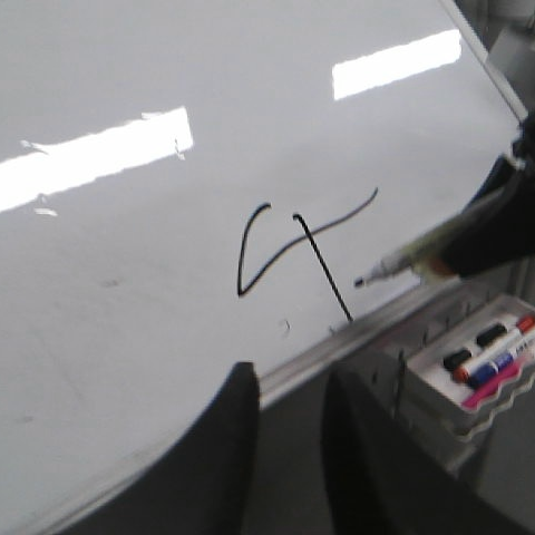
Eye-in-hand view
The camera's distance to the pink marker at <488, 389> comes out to 55.6 cm.
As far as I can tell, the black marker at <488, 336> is 62.7 cm from the camera.
